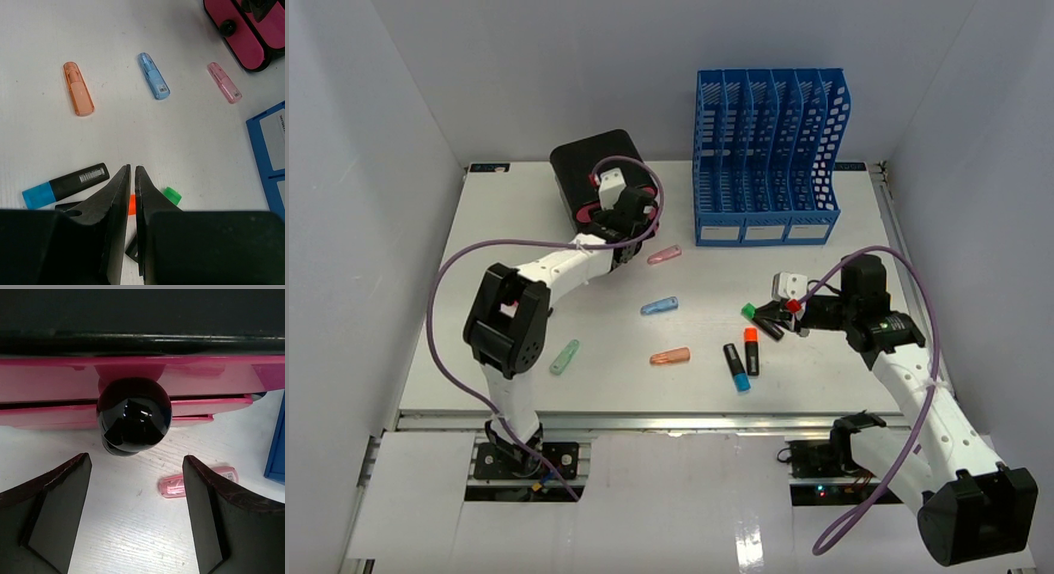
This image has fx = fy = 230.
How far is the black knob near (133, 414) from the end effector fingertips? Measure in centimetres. 6.9 cm
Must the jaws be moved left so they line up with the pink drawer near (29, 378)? yes
